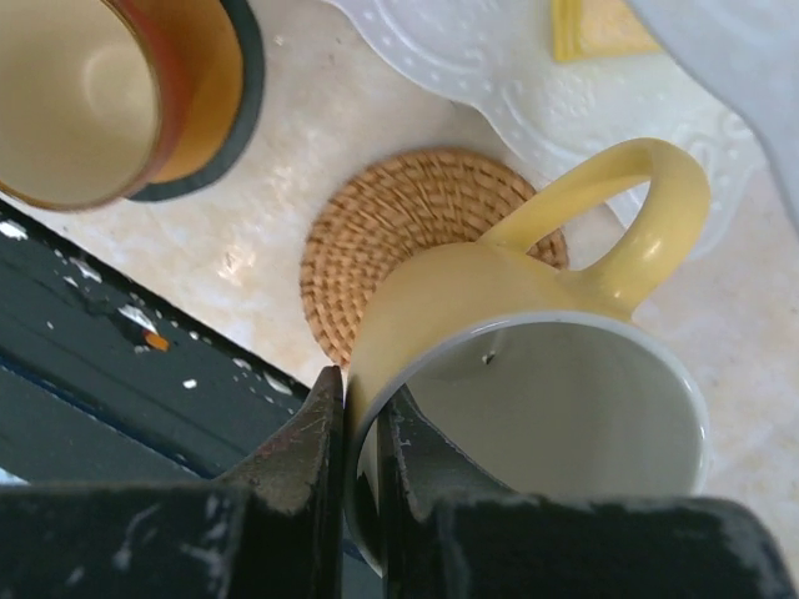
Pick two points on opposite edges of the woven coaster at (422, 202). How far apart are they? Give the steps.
Physical size ≈ 9.2 cm
Opposite edges: (304, 313), (476, 155)
Size in the image = √((476 − 304)² + (313 − 155)²) = 234 px
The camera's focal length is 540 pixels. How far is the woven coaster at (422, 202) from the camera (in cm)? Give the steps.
Depth = focal length × physical size / size in the image = 540 × 9.2 / 234 = 21.2 cm
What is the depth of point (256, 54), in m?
0.191
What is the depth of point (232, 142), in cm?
20.3
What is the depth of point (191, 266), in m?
0.222
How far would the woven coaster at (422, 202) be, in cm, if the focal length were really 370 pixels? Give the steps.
Depth = focal length × physical size / size in the image = 370 × 9.2 / 234 = 14.5 cm
